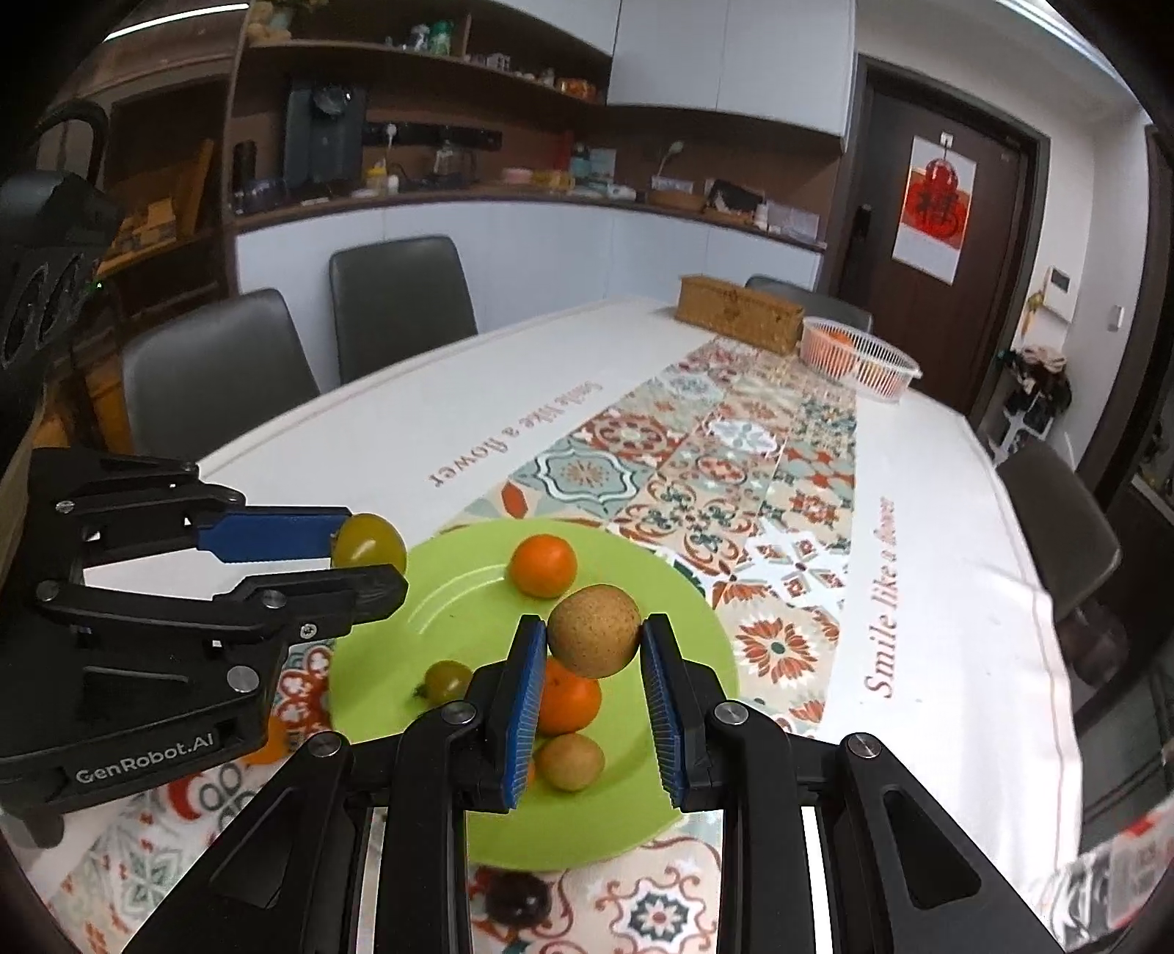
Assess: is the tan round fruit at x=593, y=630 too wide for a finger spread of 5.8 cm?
no

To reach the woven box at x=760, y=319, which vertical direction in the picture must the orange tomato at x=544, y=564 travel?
up

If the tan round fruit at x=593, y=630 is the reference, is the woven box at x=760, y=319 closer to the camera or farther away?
farther

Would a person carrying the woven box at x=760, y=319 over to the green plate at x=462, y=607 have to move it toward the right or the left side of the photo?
left

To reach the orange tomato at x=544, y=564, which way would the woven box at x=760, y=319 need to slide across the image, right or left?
left

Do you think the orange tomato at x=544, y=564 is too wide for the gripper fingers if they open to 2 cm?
yes

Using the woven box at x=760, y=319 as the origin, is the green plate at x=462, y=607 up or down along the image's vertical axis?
down

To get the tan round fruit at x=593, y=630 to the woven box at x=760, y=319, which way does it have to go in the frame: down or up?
up

